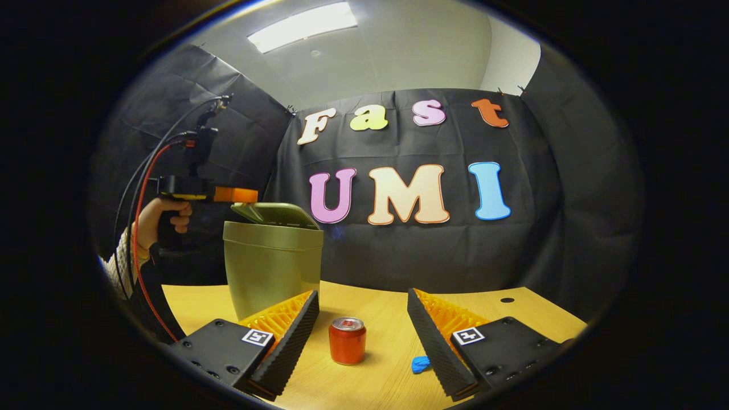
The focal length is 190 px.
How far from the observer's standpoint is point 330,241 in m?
0.930

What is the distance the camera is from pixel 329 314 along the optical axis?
482 millimetres

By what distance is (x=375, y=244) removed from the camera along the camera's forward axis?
2.747ft

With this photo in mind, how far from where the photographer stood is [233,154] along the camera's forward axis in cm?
77.4

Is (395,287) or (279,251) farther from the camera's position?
(395,287)

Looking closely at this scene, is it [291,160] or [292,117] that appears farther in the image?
[292,117]

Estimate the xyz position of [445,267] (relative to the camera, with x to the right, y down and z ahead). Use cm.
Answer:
(35.4, 28.0, 69.8)

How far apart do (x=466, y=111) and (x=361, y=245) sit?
109.0cm

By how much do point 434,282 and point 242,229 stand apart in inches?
29.66

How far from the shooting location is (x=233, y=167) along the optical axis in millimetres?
790

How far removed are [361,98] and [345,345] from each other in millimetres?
1517

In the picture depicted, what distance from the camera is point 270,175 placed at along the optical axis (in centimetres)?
113.1

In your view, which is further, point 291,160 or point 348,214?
point 291,160

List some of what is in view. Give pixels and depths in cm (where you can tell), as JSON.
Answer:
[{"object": "knitted sleeve", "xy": [122, 268]}, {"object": "smooth light-wood table", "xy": [381, 310], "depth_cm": 53.7}]

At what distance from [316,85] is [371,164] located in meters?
1.256

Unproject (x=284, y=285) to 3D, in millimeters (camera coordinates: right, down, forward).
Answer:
(-151, 161, 294)

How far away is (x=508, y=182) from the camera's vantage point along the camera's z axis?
2.118ft

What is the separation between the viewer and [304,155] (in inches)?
45.19
